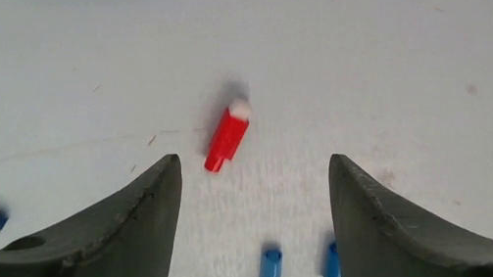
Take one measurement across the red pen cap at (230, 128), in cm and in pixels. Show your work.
Physical span ≈ 4.1 cm
Endpoints: (211, 172), (244, 100)
Apparent span = sqrt((244 - 211)^2 + (172 - 100)^2) = 79 px
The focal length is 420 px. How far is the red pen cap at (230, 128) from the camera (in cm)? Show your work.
Depth = focal length * physical span / apparent span = 420 * 4.1 / 79 = 21.8 cm
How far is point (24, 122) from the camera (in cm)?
20.4
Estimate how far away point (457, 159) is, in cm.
25.6
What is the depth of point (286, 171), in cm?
23.9
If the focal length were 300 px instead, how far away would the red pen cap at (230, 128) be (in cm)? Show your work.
Depth = focal length * physical span / apparent span = 300 * 4.1 / 79 = 15.6 cm
